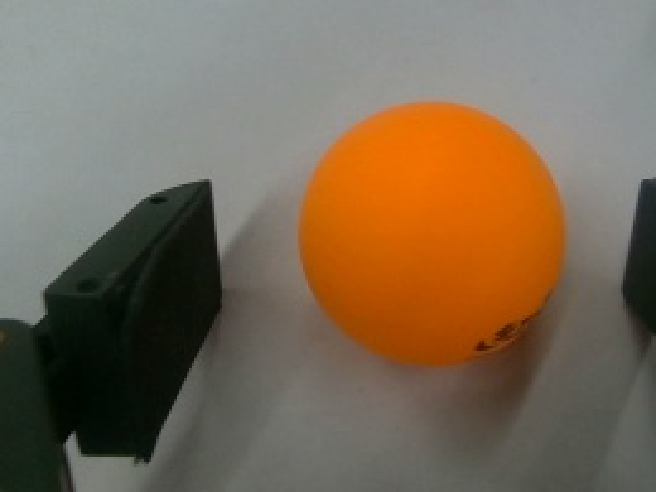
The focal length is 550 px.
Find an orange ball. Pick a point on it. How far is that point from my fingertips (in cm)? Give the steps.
Where the fingertips would meet: pixel (414, 216), depth ~ 11.2 cm
Orange ball: pixel (432, 235), depth ~ 6.8 cm
Ahead = object depth - fingertip depth = 6.8 - 11.2 = -4.4 cm
Right of the fingertips ~ -0.2 cm
Down from the fingertips ~ 0.2 cm
Straight-line distance = sqrt(ahead**2 + right**2 + down**2) = sqrt((-4.4)**2 + (-0.2)**2 + 0.2**2) = 4.4 cm
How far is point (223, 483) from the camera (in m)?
0.09
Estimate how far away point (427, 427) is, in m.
0.09
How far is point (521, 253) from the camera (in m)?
0.07
